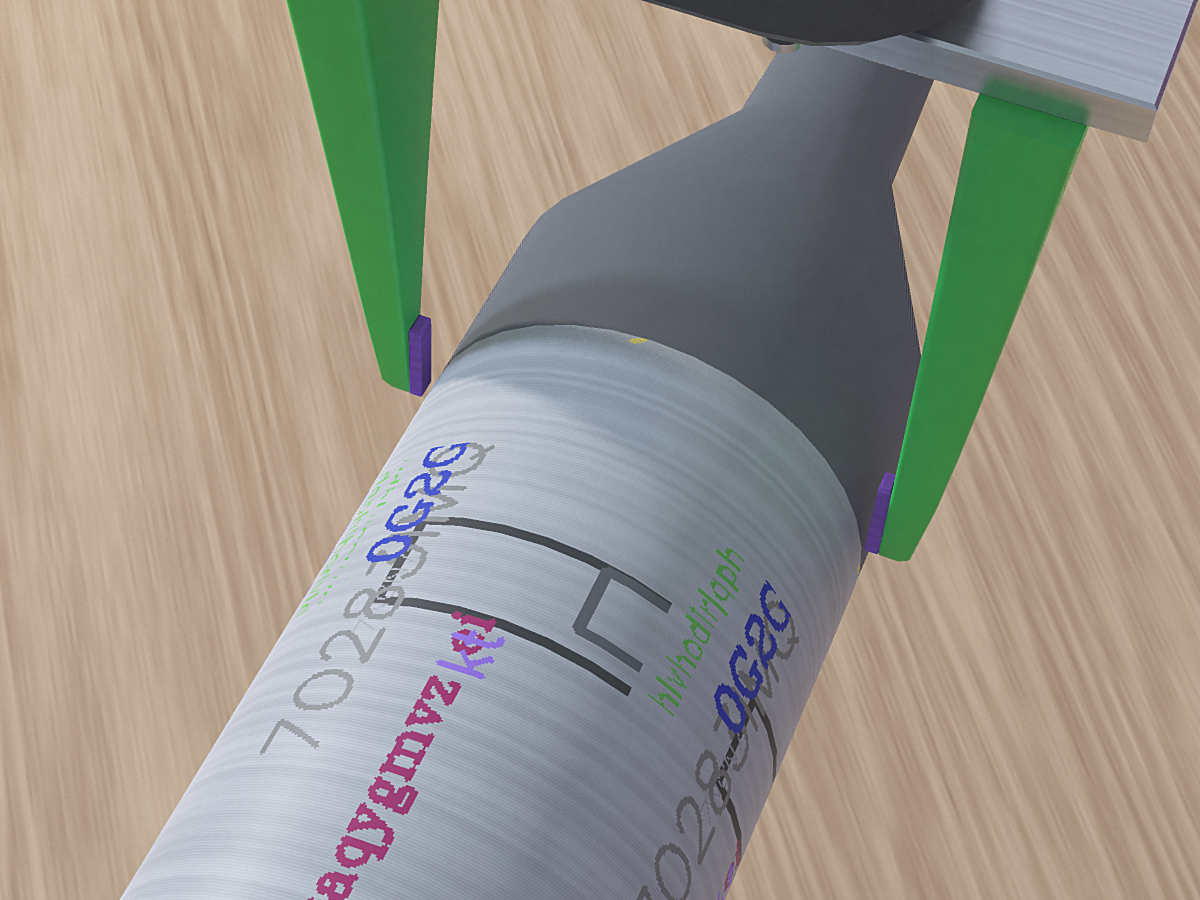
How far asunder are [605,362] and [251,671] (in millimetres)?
198

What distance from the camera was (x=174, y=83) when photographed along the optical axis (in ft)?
2.03

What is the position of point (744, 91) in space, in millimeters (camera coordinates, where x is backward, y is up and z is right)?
(-623, 97, 39)

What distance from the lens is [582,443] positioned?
1.091ft

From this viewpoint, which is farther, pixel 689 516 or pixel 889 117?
pixel 889 117

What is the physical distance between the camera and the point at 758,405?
34.5 centimetres

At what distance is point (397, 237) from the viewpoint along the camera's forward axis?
344 mm

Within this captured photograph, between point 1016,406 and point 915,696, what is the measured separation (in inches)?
3.46

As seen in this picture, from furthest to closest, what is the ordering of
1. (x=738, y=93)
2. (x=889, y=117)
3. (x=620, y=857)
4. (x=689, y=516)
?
1. (x=738, y=93)
2. (x=889, y=117)
3. (x=689, y=516)
4. (x=620, y=857)

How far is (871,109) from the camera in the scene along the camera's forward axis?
1.376ft

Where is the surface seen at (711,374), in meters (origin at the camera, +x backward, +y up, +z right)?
(-0.344, 0.011, 0.017)

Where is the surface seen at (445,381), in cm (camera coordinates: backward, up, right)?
(-36.1, 1.1, -2.4)

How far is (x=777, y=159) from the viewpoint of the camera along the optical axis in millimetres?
385

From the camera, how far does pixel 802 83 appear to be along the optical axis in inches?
16.52

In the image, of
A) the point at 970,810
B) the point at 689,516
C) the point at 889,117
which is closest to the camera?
the point at 689,516

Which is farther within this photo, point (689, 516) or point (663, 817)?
point (689, 516)

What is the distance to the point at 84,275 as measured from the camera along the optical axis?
0.58 meters

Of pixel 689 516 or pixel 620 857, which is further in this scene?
pixel 689 516

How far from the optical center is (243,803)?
0.30 metres

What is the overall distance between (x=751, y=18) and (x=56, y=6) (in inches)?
16.25

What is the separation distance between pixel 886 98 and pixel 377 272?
0.390 feet

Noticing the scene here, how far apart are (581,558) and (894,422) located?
74mm
